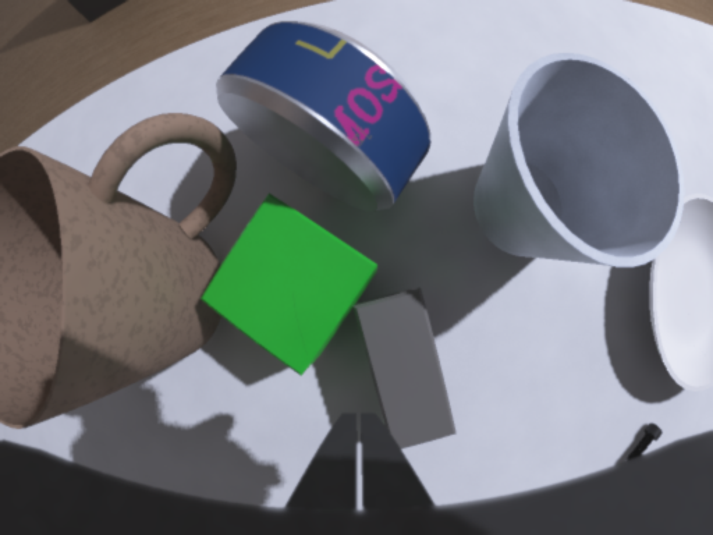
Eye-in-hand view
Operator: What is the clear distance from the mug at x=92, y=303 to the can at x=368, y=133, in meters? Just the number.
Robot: 0.009
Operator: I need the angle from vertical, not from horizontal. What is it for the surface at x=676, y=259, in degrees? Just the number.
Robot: 89
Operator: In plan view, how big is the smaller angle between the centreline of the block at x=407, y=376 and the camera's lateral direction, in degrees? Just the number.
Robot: 75
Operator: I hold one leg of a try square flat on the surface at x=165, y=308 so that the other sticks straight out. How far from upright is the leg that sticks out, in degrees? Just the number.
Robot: 87
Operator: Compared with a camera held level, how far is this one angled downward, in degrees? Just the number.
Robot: 85
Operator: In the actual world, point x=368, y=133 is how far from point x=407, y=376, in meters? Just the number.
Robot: 0.090
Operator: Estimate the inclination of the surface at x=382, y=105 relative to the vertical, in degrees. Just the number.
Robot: 52
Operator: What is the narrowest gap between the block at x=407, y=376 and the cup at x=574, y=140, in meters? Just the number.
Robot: 0.041
